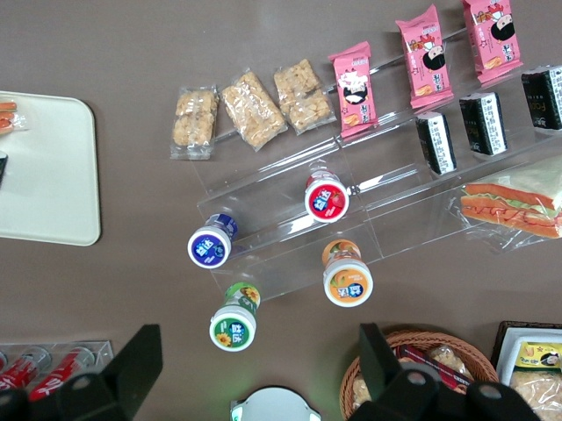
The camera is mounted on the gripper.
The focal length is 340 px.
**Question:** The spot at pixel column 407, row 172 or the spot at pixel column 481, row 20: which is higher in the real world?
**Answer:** the spot at pixel column 481, row 20

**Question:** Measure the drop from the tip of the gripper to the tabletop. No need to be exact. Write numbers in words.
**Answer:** forty-five centimetres

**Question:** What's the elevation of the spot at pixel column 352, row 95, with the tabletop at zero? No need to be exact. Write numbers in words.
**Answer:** six centimetres

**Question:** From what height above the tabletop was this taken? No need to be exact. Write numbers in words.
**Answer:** fifty-eight centimetres

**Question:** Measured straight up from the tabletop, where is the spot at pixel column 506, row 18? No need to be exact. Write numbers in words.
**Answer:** six centimetres

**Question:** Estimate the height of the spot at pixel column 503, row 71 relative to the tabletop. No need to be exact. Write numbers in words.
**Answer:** six centimetres

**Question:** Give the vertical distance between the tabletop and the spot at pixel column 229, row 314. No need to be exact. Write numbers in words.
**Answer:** twenty-three centimetres

